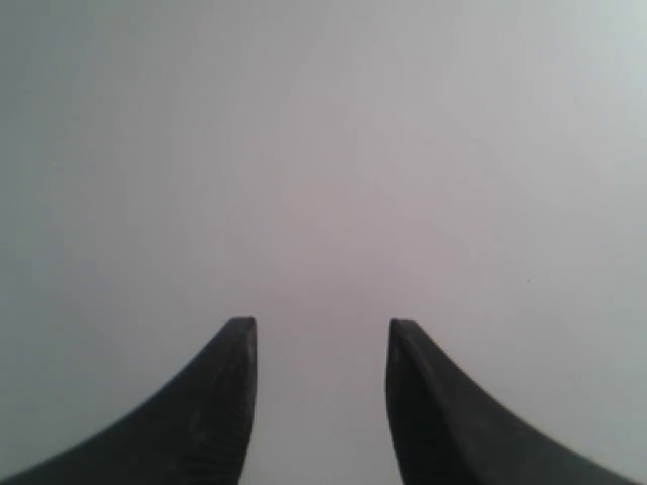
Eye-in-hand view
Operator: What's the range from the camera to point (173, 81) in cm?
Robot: Point (173, 81) sits about 27.4 cm away.
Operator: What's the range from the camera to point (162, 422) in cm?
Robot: Point (162, 422) sits about 7.2 cm away.
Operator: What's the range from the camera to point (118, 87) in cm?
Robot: Point (118, 87) sits about 27.2 cm away.
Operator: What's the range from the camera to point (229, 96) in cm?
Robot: Point (229, 96) sits about 27.3 cm away.
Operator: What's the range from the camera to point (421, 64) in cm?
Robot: Point (421, 64) sits about 28.1 cm away.
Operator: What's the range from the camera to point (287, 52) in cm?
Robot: Point (287, 52) sits about 28.0 cm away.
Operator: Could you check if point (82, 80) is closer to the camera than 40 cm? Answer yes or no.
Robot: yes
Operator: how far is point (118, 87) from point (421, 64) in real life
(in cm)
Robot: ~16.7 cm
